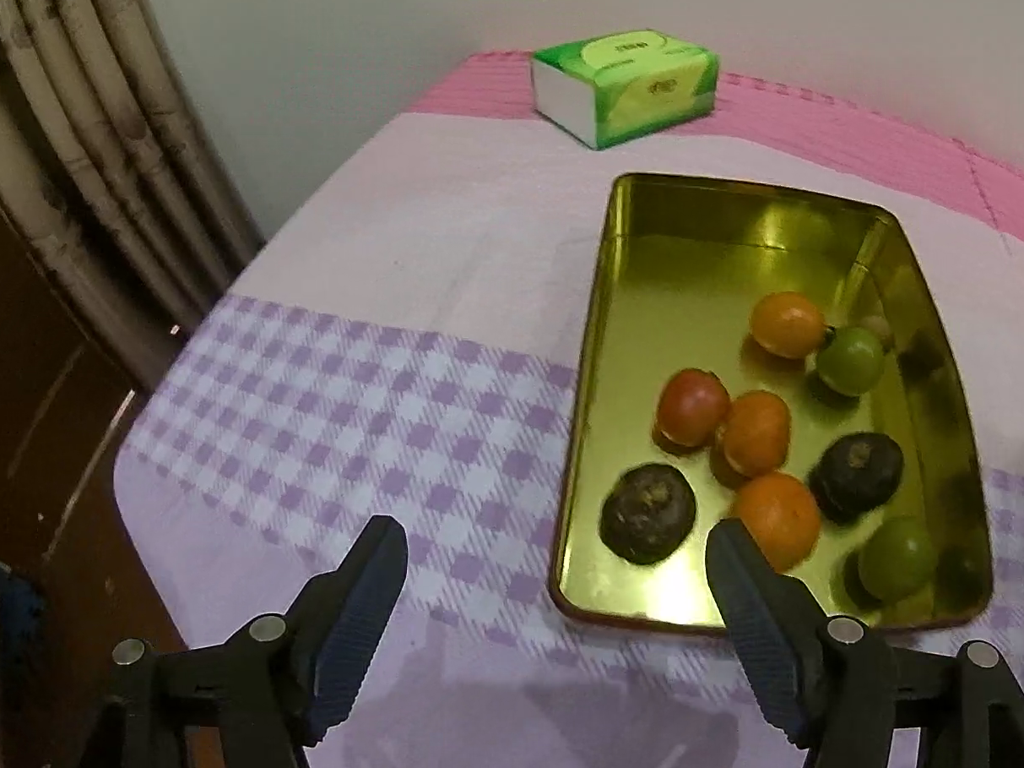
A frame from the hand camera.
**On which side should I place a label so it stays clear of the red tomato seen at column 691, row 407, left or right?**
Left

**Would a depth camera at this viewpoint give the green tissue pack a lesser depth reading than the red tomato seen at column 691, row 407?**
No

**If a sorter got both items wrong, which would it have put in the 'small' bin: the green tissue pack or the red tomato seen at column 691, row 407?**
The green tissue pack

**Would it be wrong to say the red tomato seen at column 691, row 407 is in the right half of the picture?**
No

**Suppose a fan blew on the gold rectangular tin tray seen at column 738, row 236 from the side that faces away from the centre of the picture. Which way would it get pushed, right or left?**
Left

**Which would be harder to squeeze onto a nearly full shelf, the red tomato seen at column 691, row 407 or the green tissue pack?**
The green tissue pack

